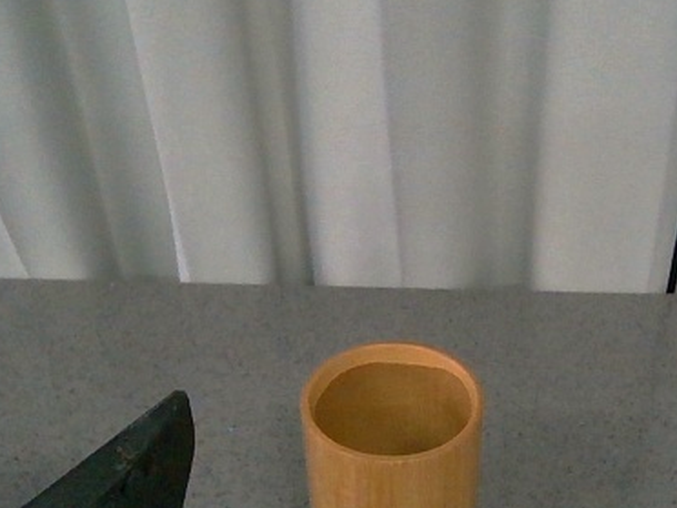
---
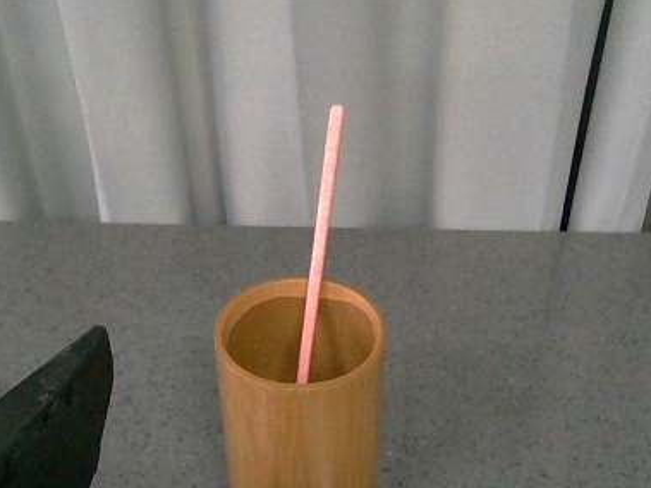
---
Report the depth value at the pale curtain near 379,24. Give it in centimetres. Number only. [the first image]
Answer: 52.0
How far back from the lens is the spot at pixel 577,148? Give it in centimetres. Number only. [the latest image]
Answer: 62.7
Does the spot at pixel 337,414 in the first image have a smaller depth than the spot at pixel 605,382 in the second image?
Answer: yes
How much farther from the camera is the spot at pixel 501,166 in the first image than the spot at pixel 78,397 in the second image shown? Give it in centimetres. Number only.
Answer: 52.2
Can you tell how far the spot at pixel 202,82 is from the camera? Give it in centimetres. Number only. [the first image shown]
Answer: 57.4
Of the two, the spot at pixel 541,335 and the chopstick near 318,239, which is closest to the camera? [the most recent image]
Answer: chopstick near 318,239
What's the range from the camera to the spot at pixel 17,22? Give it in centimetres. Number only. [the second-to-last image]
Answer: 59.1
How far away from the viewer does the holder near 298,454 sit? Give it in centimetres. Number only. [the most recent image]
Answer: 31.8
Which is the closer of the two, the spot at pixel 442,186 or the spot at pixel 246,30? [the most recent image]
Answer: spot at pixel 246,30
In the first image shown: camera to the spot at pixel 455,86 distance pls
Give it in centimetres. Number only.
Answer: 55.7
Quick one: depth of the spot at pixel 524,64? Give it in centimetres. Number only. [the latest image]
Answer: 54.5
